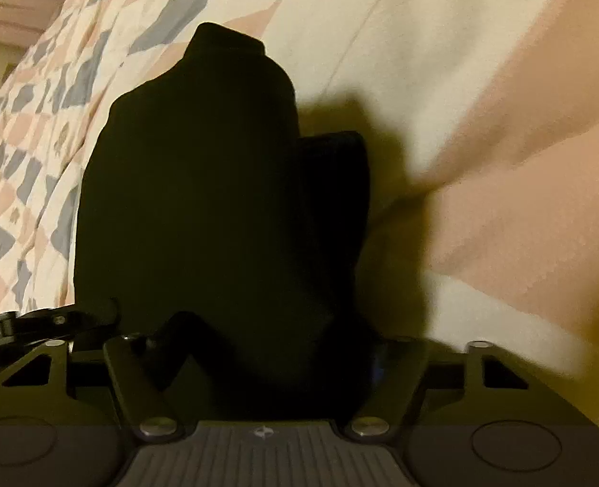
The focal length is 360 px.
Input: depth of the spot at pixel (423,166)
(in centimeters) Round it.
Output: approx. 12 cm
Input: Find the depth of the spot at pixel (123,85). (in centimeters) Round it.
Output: approx. 29 cm
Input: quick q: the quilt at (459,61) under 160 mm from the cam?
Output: yes
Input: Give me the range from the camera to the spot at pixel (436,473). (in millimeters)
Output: approx. 44 mm
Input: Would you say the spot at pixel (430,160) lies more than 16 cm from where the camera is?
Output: no
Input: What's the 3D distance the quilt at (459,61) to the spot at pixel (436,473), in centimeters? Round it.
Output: approx. 14 cm
